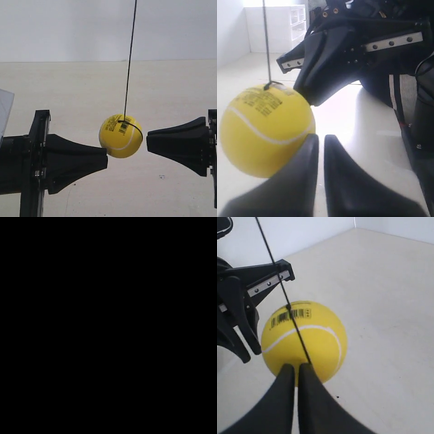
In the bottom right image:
Query: How far forward along the gripper's pointing direction does the ball at (305, 339) sit relative to the gripper's fingertips? Measure in millimeters.
Result: Along the tool axis, the ball at (305, 339) sits beyond the tool tip by 9 mm.
Query: How do I reposition the tool tip sideways and up or down so it's aimed at the ball at (305, 339)? Measure in millimeters.
Result: Lining the jaws up with the ball at (305, 339) requires a translation of 5 mm right and 19 mm up.
